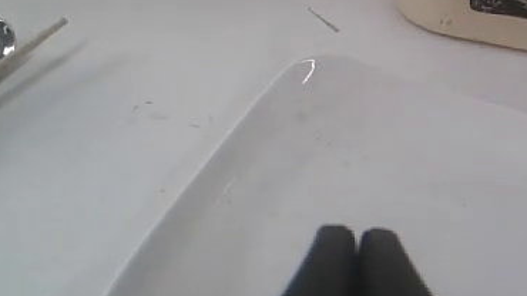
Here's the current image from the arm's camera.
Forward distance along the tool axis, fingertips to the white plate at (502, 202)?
To be level with the white plate at (502, 202), the gripper must still advance 0.224 metres.
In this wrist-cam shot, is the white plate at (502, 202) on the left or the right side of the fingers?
Relative to the gripper, the white plate at (502, 202) is on the right.
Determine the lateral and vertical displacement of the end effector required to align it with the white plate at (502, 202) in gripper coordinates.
Aligning the claw with the white plate at (502, 202) in the tool frame takes 0.080 metres right and 0.115 metres down.
